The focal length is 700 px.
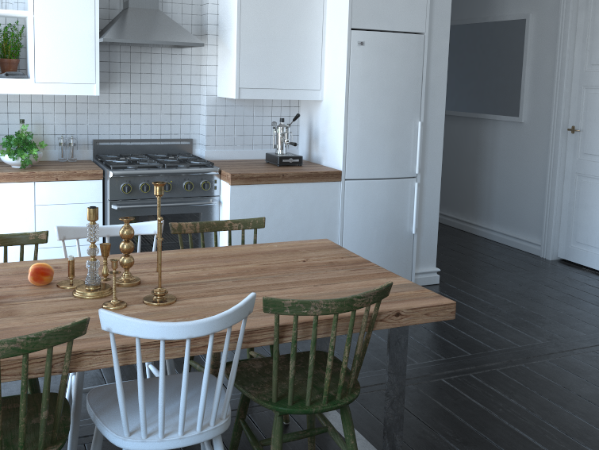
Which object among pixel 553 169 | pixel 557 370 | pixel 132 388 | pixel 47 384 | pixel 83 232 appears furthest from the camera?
pixel 553 169

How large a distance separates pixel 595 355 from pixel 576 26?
2964 millimetres

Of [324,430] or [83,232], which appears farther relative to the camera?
[83,232]

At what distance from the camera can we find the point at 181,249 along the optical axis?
3.09m

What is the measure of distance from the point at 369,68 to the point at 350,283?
7.40 ft

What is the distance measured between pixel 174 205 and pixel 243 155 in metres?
0.90

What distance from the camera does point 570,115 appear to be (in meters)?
5.79

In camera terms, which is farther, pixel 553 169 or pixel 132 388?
pixel 553 169

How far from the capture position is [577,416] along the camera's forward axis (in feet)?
10.7

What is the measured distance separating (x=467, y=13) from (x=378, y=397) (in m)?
4.67

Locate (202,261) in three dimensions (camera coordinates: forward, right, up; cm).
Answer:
(293, -40, -15)

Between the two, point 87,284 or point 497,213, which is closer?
point 87,284

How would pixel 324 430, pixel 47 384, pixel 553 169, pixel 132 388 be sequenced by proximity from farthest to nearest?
pixel 553 169
pixel 324 430
pixel 132 388
pixel 47 384

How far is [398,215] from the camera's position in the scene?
4.88 m

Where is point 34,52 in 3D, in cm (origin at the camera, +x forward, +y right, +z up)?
(447, -173, 112)

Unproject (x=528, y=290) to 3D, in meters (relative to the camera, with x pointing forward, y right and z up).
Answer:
(5.16, 1.67, -0.47)

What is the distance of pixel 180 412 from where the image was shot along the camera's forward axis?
2056 mm

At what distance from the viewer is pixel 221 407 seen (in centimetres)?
227

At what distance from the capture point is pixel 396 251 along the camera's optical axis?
16.2 ft

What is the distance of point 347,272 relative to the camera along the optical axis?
284 centimetres

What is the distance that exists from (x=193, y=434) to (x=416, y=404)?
4.94ft

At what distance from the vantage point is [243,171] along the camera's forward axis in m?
4.46

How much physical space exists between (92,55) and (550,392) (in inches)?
127
